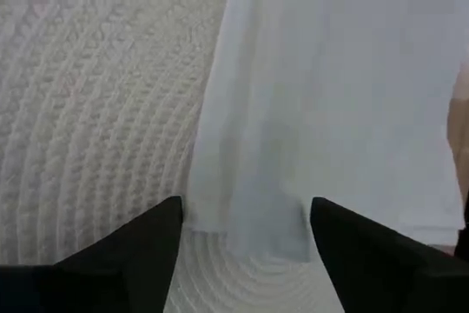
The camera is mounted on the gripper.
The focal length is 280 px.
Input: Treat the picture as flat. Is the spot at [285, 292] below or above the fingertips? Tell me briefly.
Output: The spot at [285, 292] appears below the fingertips in the picture.
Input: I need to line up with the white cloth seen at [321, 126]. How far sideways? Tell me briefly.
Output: 0.042 m right, more or less.
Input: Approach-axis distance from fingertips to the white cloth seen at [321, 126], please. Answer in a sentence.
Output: I'd say 0.047 m.
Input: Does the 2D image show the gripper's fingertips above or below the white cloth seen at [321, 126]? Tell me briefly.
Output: In the 2D image, the gripper's fingertips are below the white cloth seen at [321, 126].
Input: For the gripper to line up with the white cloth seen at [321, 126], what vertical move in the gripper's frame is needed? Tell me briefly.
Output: 0.021 m up relative to the gripper axis.
